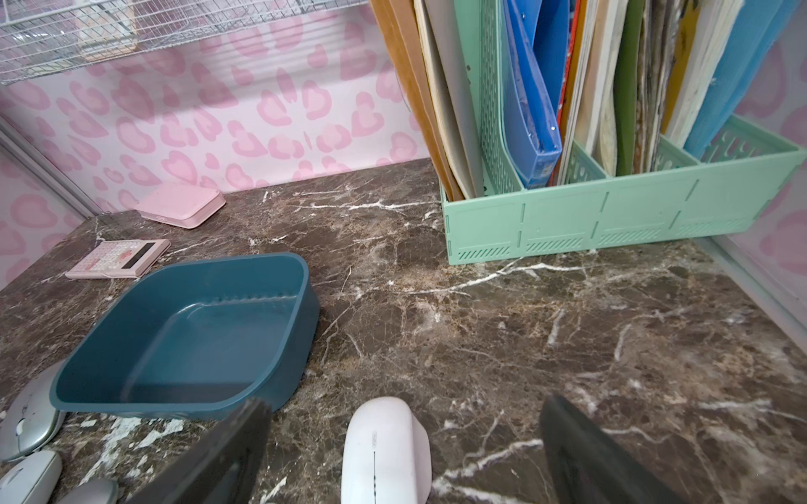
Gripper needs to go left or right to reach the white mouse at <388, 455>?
Left

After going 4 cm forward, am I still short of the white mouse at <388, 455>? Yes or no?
Yes

